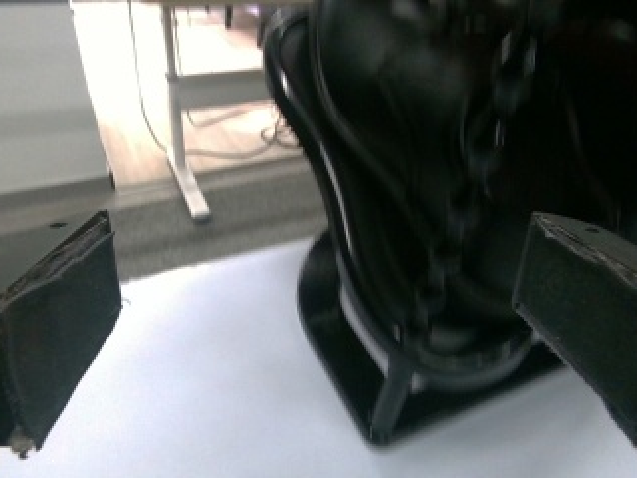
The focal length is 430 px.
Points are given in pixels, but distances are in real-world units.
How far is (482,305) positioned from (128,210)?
149.7 centimetres

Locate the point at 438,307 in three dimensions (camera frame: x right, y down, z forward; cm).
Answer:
(6.2, 3.6, 22.9)

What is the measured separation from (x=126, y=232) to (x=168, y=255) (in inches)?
7.77

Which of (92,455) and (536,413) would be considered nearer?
(92,455)

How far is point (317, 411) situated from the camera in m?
0.326

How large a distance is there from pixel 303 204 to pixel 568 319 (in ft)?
5.284

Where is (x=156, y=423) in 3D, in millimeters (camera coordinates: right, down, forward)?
(-116, 132, 301)

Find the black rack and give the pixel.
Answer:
[462,200]

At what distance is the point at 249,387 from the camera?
0.334m

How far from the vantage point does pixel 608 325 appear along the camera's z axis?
0.235 ft

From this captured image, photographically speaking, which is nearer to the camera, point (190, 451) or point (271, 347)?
point (190, 451)

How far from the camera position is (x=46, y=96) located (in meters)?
1.299

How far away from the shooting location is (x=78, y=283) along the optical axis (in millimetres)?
71

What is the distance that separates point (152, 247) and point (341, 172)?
1.244 metres

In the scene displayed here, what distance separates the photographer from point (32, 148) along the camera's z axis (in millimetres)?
1365

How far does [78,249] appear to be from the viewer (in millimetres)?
72

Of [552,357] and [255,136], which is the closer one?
[552,357]

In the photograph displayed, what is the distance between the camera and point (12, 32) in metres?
1.161
